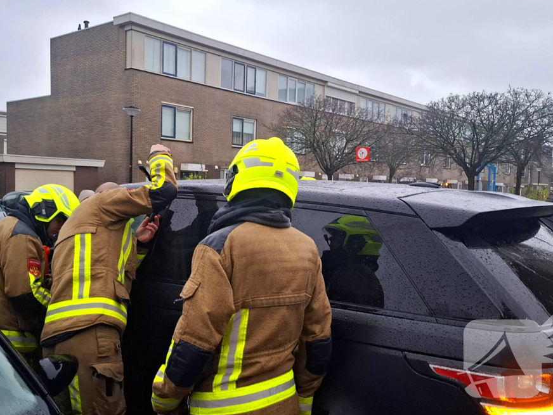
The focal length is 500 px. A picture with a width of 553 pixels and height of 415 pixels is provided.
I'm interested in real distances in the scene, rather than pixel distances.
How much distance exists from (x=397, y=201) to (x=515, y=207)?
20.2 inches

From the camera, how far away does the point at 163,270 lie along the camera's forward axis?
284 cm

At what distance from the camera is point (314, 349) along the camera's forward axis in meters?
1.99

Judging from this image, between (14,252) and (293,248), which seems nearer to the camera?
(293,248)

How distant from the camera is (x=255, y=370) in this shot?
191 centimetres

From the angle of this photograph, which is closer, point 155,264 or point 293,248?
point 293,248

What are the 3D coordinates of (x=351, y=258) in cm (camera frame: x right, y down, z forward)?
(34, 23, 226)

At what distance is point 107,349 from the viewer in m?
2.62

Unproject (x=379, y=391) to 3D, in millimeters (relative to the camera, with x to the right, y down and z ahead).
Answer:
(408, 726, 1978)

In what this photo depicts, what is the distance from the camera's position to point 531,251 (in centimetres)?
220

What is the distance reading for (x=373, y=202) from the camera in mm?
2279

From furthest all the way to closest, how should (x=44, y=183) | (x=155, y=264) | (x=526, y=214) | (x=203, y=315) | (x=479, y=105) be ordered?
1. (x=44, y=183)
2. (x=479, y=105)
3. (x=155, y=264)
4. (x=526, y=214)
5. (x=203, y=315)

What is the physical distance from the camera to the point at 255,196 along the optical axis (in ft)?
6.62

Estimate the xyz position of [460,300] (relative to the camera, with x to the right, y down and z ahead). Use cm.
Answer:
(70, 35, 190)

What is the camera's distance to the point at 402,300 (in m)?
2.03

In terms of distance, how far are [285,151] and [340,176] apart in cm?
2926

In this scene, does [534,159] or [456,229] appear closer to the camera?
[456,229]

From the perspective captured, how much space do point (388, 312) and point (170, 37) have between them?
83.4 feet

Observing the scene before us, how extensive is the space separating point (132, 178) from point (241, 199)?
67.5ft

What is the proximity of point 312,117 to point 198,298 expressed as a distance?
22.0 meters

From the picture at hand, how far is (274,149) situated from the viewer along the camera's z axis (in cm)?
203

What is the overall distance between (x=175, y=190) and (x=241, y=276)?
1.12 metres

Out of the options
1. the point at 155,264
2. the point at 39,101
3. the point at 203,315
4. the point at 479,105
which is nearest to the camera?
the point at 203,315
